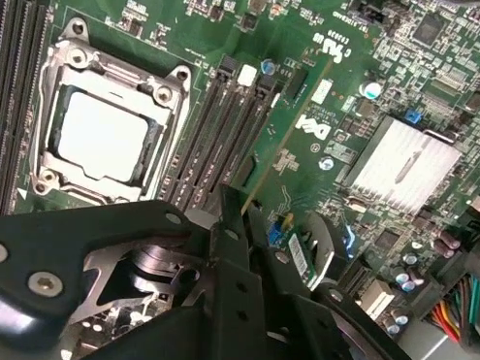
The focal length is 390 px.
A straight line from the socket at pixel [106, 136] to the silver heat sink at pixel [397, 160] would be 0.158 meters long.
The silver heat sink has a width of 0.046 meters.
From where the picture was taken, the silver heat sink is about 0.206 meters away.
